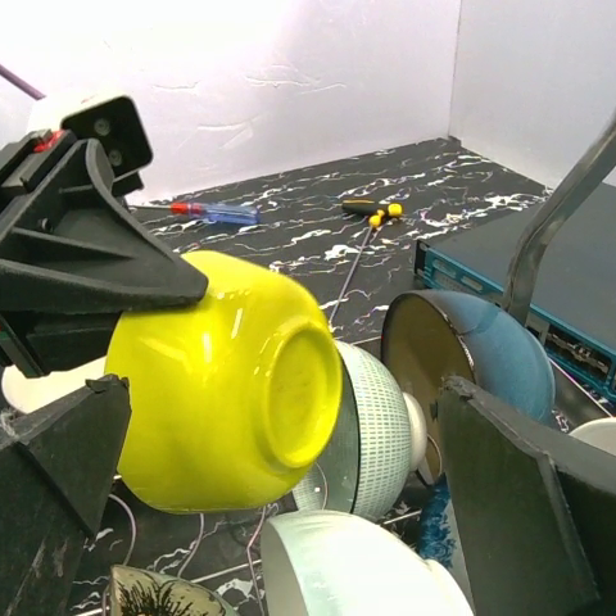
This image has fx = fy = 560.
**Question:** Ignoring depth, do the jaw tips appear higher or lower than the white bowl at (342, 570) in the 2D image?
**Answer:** Higher.

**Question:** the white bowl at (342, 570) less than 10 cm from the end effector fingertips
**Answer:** Yes.

